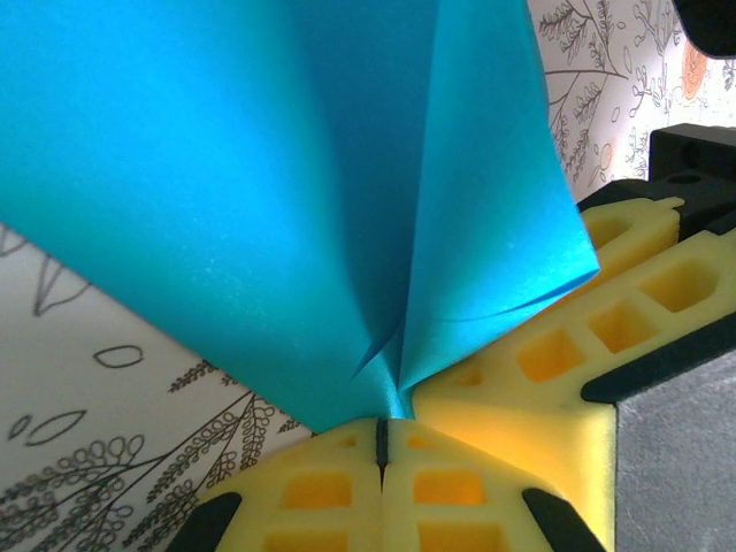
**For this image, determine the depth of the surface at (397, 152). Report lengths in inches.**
3.1 in

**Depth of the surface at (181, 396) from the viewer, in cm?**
6.3 cm

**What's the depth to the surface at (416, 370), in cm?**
8.8 cm

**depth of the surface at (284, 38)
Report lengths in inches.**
2.4 in

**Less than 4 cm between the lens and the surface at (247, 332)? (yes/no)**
No

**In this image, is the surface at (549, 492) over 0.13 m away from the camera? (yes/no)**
No

